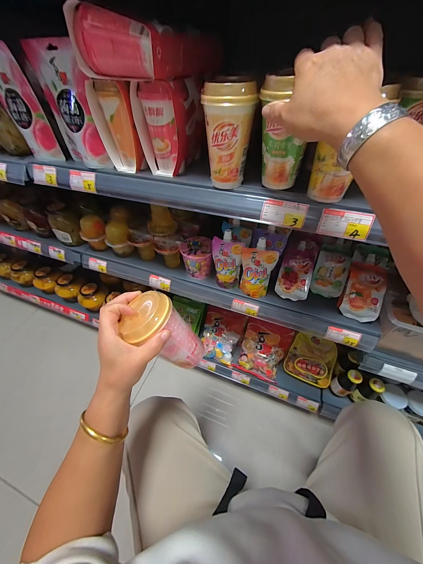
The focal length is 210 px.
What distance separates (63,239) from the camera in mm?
750

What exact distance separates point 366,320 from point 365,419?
0.21 metres

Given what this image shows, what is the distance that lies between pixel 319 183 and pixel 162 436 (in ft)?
1.80

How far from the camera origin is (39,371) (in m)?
1.57

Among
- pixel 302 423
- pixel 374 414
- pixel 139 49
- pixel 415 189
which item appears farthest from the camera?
pixel 302 423

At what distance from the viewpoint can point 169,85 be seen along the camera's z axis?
0.33m

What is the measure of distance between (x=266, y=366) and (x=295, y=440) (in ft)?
1.04

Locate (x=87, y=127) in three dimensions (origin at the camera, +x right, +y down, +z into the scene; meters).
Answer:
(-0.245, -0.307, 0.424)

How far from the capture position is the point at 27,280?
115.6 cm

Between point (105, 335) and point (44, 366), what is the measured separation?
5.861ft

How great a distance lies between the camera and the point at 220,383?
955mm

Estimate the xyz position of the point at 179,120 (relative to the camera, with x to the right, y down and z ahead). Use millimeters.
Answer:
(-55, -273, 360)

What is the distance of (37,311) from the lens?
52.49 inches

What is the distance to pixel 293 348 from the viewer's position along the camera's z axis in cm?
81.4

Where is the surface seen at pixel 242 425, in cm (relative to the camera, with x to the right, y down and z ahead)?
(12.8, 59.1, 88.1)

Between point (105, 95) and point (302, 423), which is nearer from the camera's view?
point (105, 95)

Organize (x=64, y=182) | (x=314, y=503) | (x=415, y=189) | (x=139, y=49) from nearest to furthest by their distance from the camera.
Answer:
(x=415, y=189)
(x=139, y=49)
(x=314, y=503)
(x=64, y=182)

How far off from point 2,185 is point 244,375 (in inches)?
46.02

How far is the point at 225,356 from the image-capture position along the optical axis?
85.7 centimetres

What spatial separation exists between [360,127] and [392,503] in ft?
1.96

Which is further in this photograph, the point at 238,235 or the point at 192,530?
the point at 238,235

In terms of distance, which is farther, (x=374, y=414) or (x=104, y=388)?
(x=374, y=414)

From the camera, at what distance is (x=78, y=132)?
43.8 centimetres
